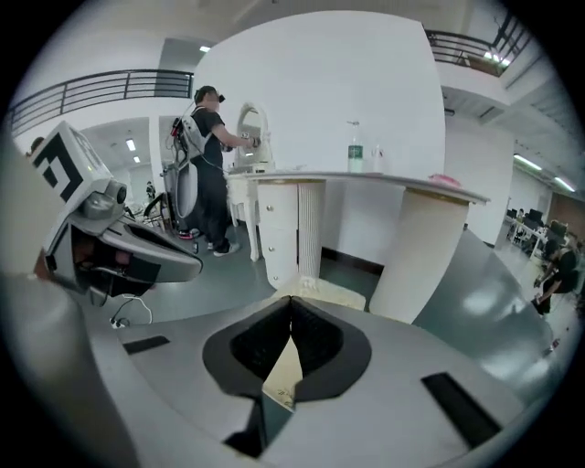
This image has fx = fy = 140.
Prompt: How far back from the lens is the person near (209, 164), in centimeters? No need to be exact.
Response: Depth: 102 cm.

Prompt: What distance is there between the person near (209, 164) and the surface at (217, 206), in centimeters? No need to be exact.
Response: Roughly 37 cm in a straight line.

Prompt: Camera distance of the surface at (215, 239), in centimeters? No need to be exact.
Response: The depth is 122 cm.

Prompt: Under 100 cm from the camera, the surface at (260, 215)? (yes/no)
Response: yes

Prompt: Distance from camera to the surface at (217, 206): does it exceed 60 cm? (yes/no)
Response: yes

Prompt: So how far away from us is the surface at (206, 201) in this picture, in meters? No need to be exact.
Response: The camera is 1.12 m from the surface at (206, 201).

